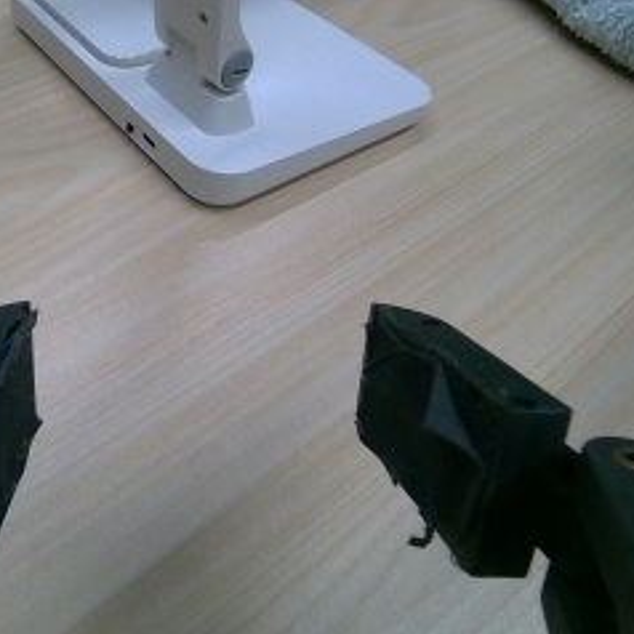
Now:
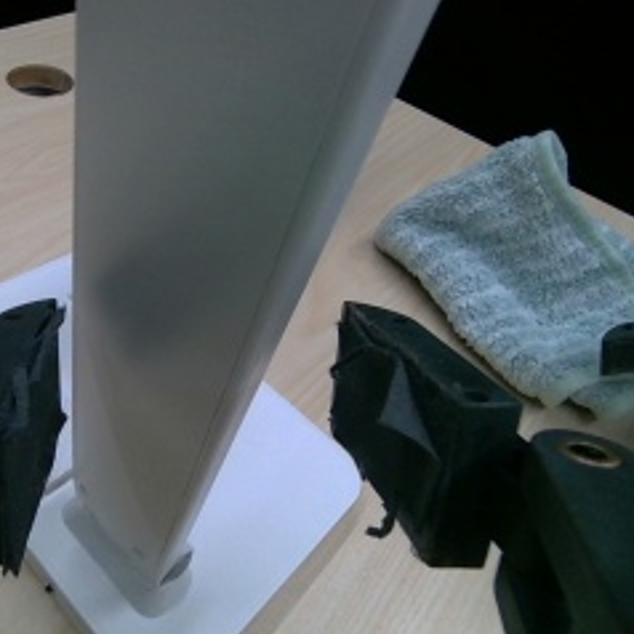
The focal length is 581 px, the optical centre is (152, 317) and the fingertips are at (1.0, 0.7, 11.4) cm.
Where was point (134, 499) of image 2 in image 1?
out of view
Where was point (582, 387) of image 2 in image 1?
out of view
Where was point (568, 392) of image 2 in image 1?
out of view
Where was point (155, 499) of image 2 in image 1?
out of view
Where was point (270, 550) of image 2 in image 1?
[328, 117]
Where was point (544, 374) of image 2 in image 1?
out of view
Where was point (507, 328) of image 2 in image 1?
[625, 3]
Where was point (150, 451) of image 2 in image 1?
out of view
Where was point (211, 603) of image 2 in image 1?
[267, 136]
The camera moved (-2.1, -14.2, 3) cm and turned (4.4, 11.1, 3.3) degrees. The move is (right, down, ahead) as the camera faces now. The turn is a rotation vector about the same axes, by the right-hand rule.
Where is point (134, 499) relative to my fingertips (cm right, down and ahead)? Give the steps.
In image 1: out of view, so can't triangulate
Estimated depth ~ 13.8 cm
Right of the camera = (x - centre x) * depth / focal length = (134 - 152) * 13.8 / 581 = -0.4 cm
Down from the camera = (y - centre y) * depth / focal length = (499 - 317) * 13.8 / 581 = 4.3 cm
Offset = (right, down, depth) - fingertips = (-0.4, 4.3, 13.8) - (1.0, 0.7, 11.4) = (-1.4, 3.6, 2.4) cm
If I closed now, would that point be between the fingertips? no
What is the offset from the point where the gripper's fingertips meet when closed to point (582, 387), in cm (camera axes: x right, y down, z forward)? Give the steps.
In image 1: out of view, so can't triangulate
Estimated depth ~ 26.0 cm
Right of the camera ~ 19.5 cm
Down from the camera ~ 3.2 cm
Offset = (right, down, depth) - fingertips = (19.5, 3.2, 26.0) - (1.0, 0.7, 11.4) = (18.5, 2.5, 14.6) cm
If I closed now, would that point be between the fingertips? no
